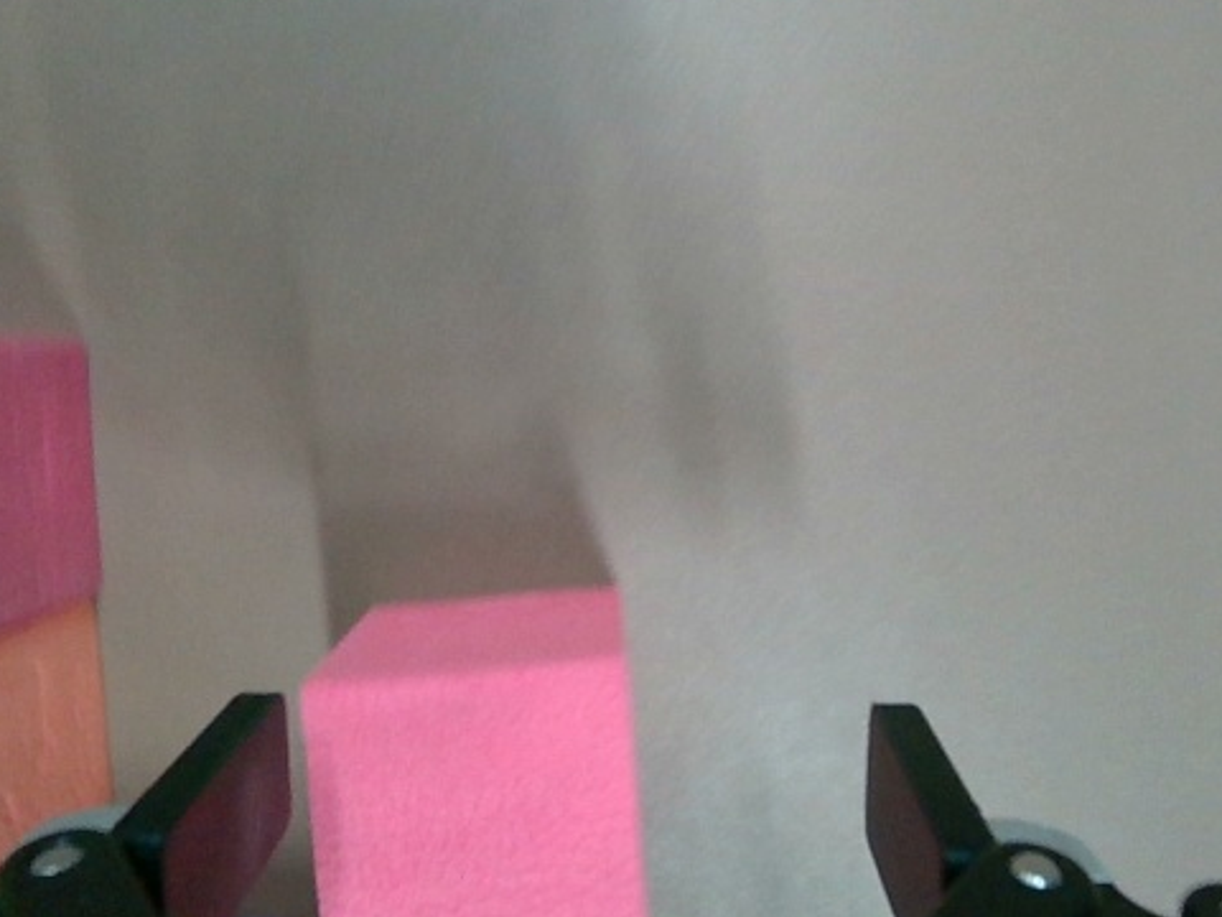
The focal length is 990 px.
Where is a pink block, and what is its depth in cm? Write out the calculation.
Location: (467, 719)
Edge pixels: (312, 805), (635, 780)
Span in the image = sqrt((635 - 312)^2 + (805 - 780)^2) = 324 px
Physical span: about 5.4 cm
Distance = focal length * physical span / span in the image = 990 * 5.4 / 324 = 16.5 cm
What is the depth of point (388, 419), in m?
0.24
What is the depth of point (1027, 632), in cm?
24.2
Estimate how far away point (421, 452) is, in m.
0.24
